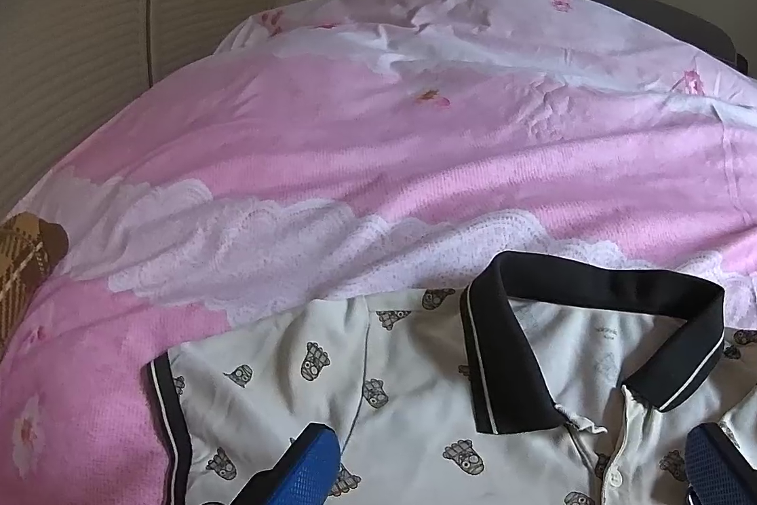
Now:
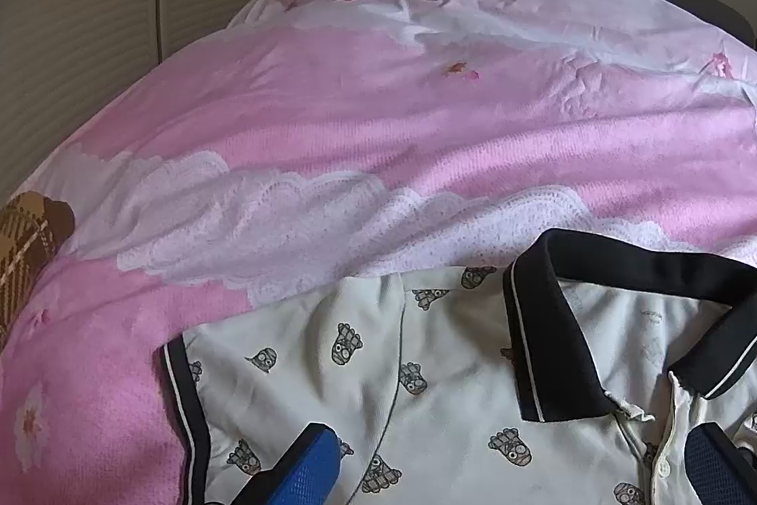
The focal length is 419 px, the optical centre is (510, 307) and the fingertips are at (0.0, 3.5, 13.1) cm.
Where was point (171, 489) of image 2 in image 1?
[156, 493]
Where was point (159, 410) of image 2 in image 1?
[146, 421]
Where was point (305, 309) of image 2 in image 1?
[278, 329]
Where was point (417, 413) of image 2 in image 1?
[377, 425]
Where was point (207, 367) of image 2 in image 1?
[189, 381]
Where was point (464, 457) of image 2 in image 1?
[419, 465]
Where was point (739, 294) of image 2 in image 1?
[695, 309]
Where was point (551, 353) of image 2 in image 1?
[503, 369]
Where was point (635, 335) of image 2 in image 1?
[589, 351]
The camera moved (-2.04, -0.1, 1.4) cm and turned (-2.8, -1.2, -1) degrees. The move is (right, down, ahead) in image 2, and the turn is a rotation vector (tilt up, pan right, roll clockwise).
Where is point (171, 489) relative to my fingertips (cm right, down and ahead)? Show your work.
In image 1: (156, 493)
Lens distortion: too large to triangulate
Depth by eye ≈ 13.6 cm
Right of the camera ≈ -16.2 cm
Down from the camera ≈ 8.7 cm
Offset = (right, down, depth) - fingertips = (-16.2, 8.7, 13.6) - (0.0, 3.5, 13.1) = (-16.2, 5.2, 0.5) cm
Would the fingertips close on that exact spot? no
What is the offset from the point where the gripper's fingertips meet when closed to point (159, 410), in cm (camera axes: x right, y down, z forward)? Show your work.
In image 1: (146, 421)
Lens distortion: too large to triangulate
Depth by eye ≈ 15.9 cm
Right of the camera ≈ -18.7 cm
Down from the camera ≈ 5.5 cm
Offset = (right, down, depth) - fingertips = (-18.7, 5.5, 15.9) - (0.0, 3.5, 13.1) = (-18.7, 2.0, 2.8) cm
Would the fingertips close on that exact spot? no
